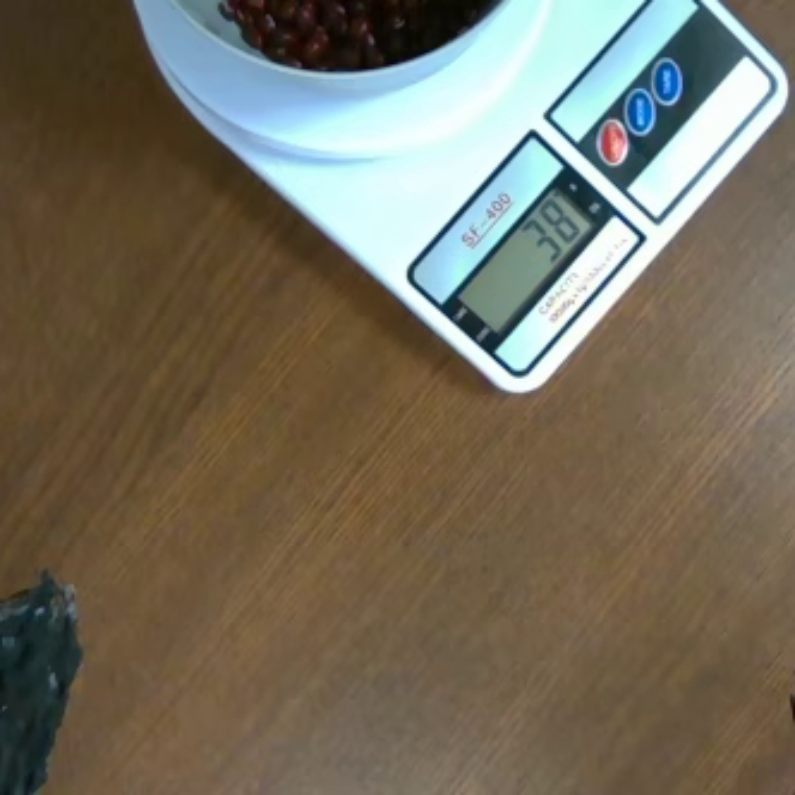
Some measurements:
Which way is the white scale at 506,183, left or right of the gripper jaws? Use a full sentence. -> To grasp the white scale at 506,183, the jaws have to slide right.
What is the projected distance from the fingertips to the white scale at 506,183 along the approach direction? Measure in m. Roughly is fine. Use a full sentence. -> Looking down the gripper's axis, the fingertips are behind the white scale at 506,183 by 0.20 meters.
